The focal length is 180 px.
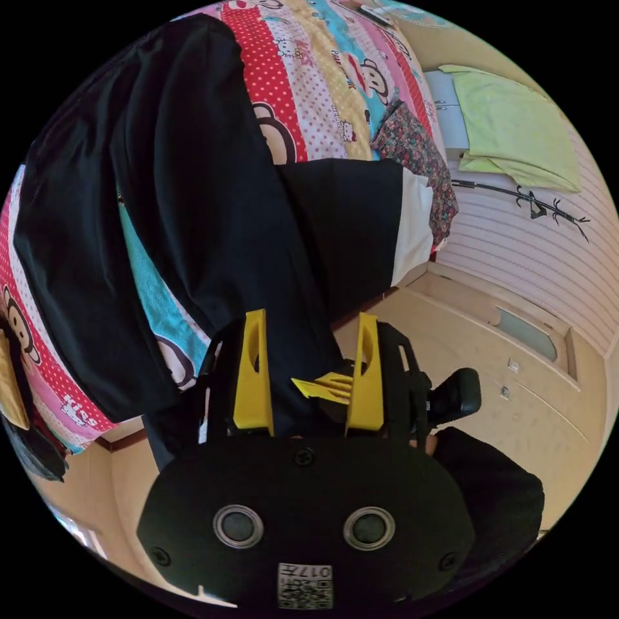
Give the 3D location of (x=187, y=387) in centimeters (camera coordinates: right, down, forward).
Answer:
(-28.4, 16.1, 33.1)

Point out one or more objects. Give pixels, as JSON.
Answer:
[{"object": "yellow-green cloth", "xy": [515, 122]}, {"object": "black pants", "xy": [192, 193]}, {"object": "floral cloth", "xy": [413, 142]}, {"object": "patchwork cartoon bedspread", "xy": [322, 84]}]

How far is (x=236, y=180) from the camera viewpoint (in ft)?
0.78

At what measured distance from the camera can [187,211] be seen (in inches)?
8.44

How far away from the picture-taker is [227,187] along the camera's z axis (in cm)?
23.7

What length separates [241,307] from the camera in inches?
12.29

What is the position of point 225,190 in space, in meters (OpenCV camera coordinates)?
(-0.147, -0.208, 0.236)

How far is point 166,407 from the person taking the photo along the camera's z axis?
30.3 cm

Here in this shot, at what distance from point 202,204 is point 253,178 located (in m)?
0.10

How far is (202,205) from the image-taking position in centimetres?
22.6

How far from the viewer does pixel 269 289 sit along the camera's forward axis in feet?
1.04

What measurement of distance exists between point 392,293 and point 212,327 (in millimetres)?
1989

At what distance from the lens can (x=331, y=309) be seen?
0.44 metres

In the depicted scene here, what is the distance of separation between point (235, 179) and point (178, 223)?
0.12 metres
